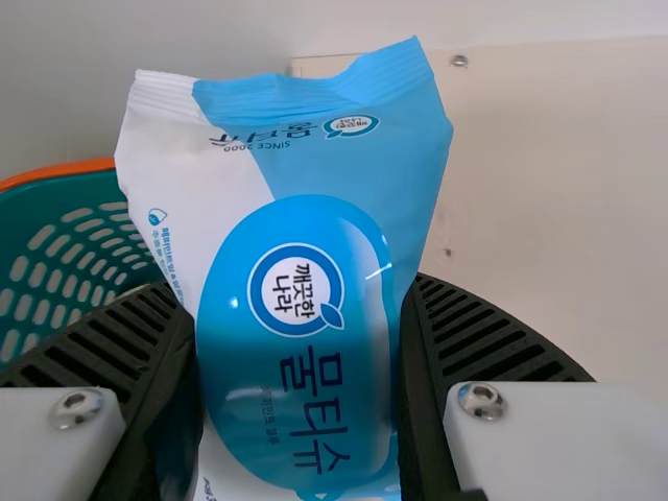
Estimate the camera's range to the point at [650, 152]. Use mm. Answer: approximately 365 mm
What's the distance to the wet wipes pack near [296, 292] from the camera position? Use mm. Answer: approximately 90 mm
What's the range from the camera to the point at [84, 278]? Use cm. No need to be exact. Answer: approximately 40 cm
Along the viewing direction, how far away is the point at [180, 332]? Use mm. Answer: approximately 91 mm
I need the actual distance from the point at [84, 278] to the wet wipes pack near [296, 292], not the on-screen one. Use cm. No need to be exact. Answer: approximately 40 cm
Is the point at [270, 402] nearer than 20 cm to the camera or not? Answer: yes
